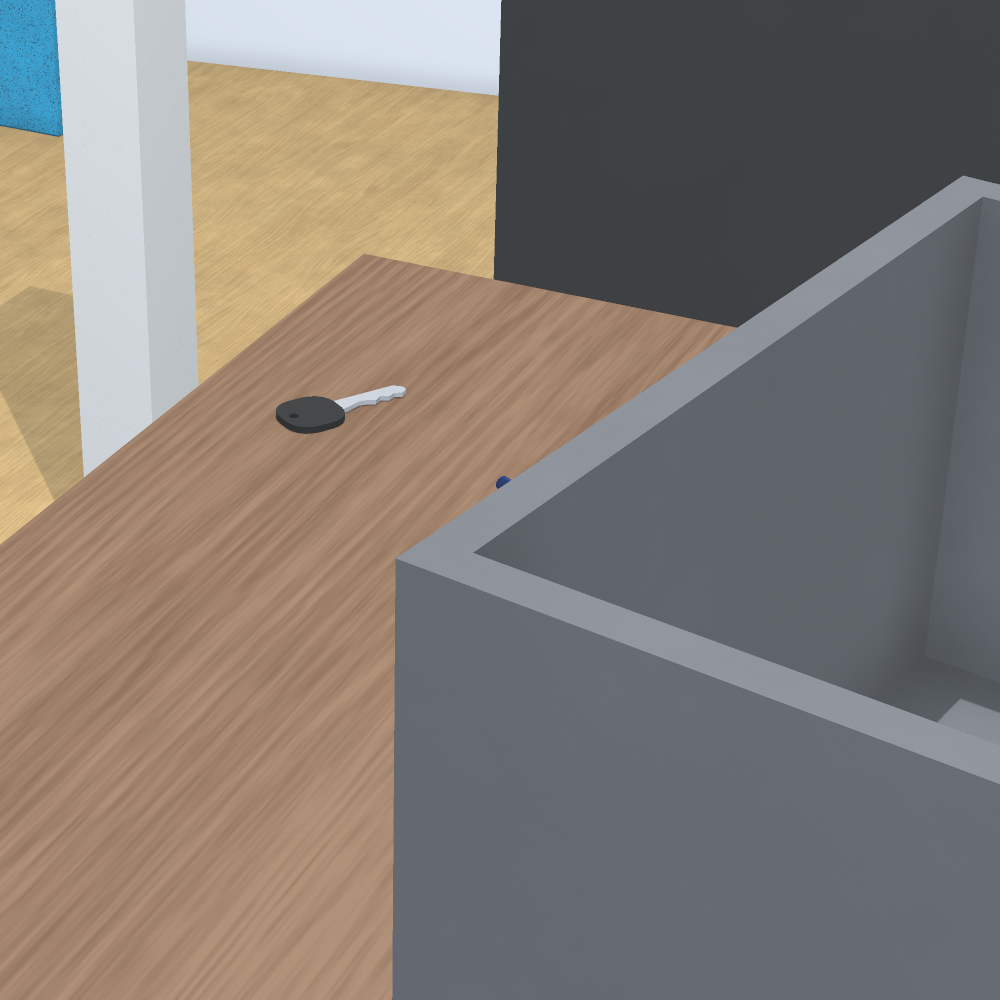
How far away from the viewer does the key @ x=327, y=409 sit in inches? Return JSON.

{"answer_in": 39.5}

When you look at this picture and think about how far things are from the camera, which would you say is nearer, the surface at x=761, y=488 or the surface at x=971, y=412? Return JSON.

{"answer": "surface at x=761, y=488"}

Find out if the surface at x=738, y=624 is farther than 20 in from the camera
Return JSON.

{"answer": true}

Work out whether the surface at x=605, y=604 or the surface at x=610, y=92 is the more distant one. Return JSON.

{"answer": "surface at x=610, y=92"}

